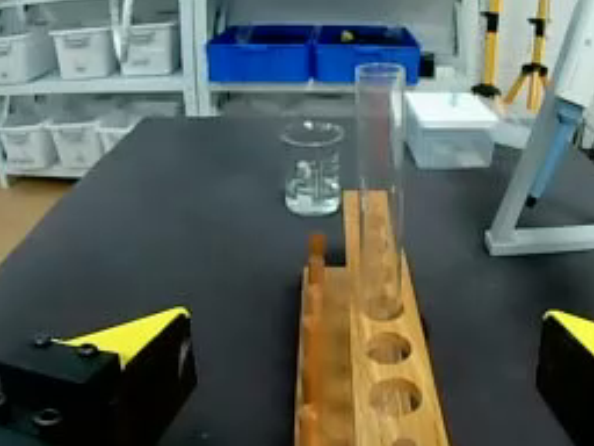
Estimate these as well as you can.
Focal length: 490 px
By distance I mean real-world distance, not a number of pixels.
the spot at pixel (402, 342) to the spot at pixel (93, 152) straight line:
2.171 m
the spot at pixel (93, 152) camera depth:
2.122 m
d(the spot at pixel (96, 238), the spot at pixel (312, 5)):
2.097 m
distance camera to the spot at pixel (198, 249):
0.459 m
point-to-point distance the spot at pixel (270, 61)–the spot at pixel (198, 249):
1.513 m
farther from viewpoint the spot at pixel (402, 342) vs the spot at pixel (312, 5):
the spot at pixel (312, 5)
